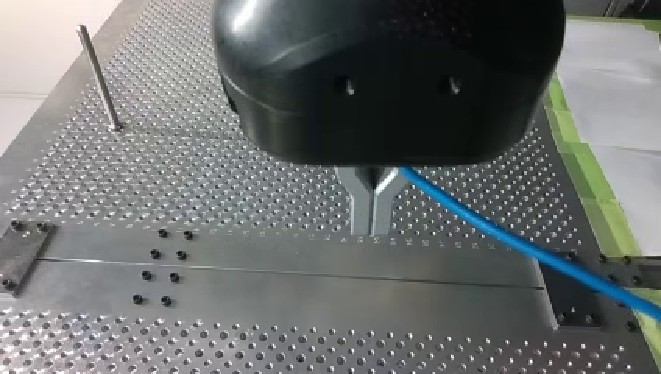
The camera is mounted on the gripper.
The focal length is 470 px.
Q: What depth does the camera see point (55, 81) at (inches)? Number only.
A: 69.3
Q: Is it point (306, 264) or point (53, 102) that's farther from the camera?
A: point (53, 102)
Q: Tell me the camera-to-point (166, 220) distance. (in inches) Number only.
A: 23.0
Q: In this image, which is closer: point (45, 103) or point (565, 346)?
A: point (565, 346)
